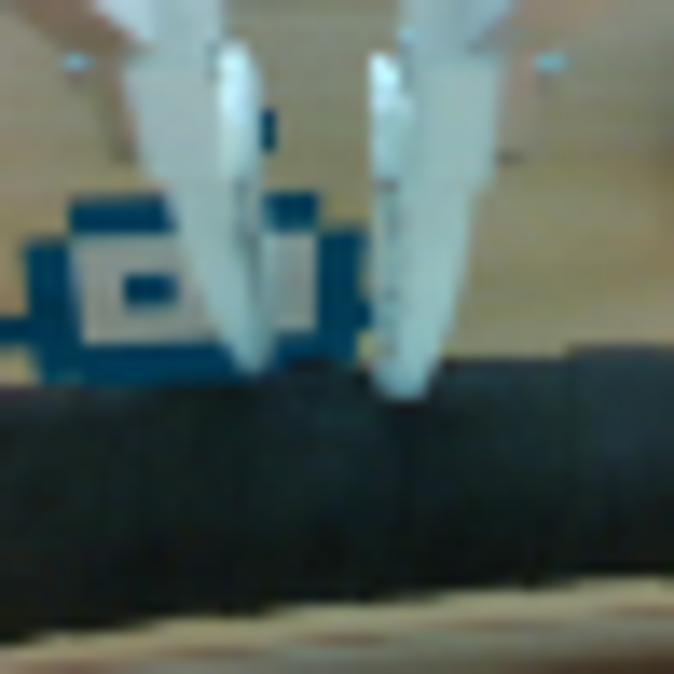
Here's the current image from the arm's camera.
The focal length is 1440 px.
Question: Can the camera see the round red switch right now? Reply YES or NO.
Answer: NO

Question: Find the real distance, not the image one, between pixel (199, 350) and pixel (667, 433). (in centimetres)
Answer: 10.9 cm

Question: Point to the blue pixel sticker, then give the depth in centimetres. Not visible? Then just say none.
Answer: (130, 309), 25.4 cm

